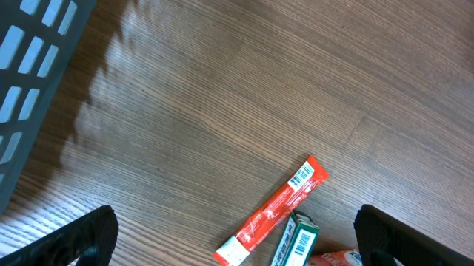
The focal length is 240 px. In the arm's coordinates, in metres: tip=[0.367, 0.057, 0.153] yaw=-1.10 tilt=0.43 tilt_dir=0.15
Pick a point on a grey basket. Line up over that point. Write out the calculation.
Grey basket: at (41, 23)
Going straight down, the gripper lands at: (214, 156)
Gap right in the image ≈ -0.117 m
Gap up in the image ≈ 0.102 m
Image right, in the arm's axes = (cos(yaw), sin(yaw)) = (cos(-1.10), sin(-1.10)) = (0.454, -0.891)
Image up, in the arm's axes = (-sin(yaw), cos(yaw)) = (0.891, 0.454)
Move = gap right × image right + gap up × image up = -0.117 × (0.454, -0.891) + 0.102 × (0.891, 0.454) = (0.038, 0.151) m
Target = tip + move = (0.367, 0.057) + (0.038, 0.151) = (0.405, 0.208) m
Length of the move = √(0.038² + 0.151²) = 0.156 m
Already lined up (within 0.02 m)? 0.156 ≥ 0.02, so no
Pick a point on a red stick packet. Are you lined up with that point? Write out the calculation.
Red stick packet: at (275, 210)
Going straight down, the gripper lands at: (214, 156)
Gap right in the image ≈ 0.068 m
Gap up in the image ≈ -0.059 m
Image right, in the arm's axes = (cos(yaw), sin(yaw)) = (cos(-1.10), sin(-1.10)) = (0.454, -0.891)
Image up, in the arm's axes = (-sin(yaw), cos(yaw)) = (0.891, 0.454)
Move = gap right × image right + gap up × image up = 0.068 × (0.454, -0.891) + (-0.059) × (0.891, 0.454) = (-0.022, -0.087) m
Target = tip + move = (0.367, 0.057) + (-0.022, -0.087) = (0.345, -0.030) m
Length of the move = √((-0.022)² + (-0.087)²) = 0.090 m
Lined up (within 0.02 m)? 0.090 ≥ 0.02, so no
